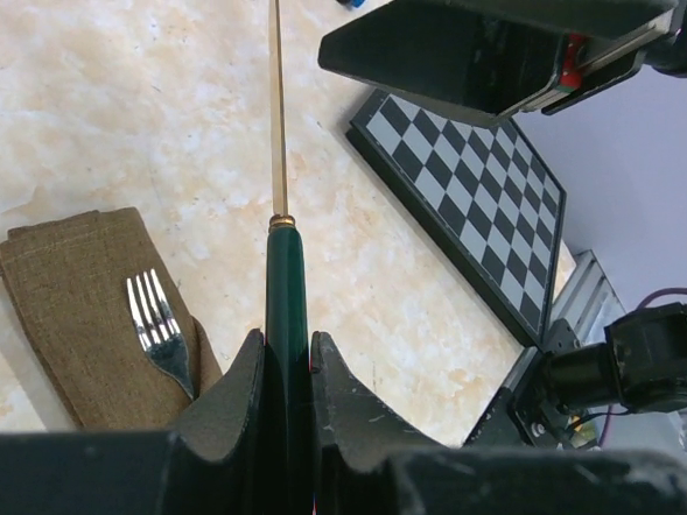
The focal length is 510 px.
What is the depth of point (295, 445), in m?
0.11
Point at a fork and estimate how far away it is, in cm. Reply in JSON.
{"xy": [155, 325], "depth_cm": 27.3}
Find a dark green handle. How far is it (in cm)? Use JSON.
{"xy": [286, 404], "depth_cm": 11.6}
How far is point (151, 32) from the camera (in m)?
0.36
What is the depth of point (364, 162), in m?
0.48
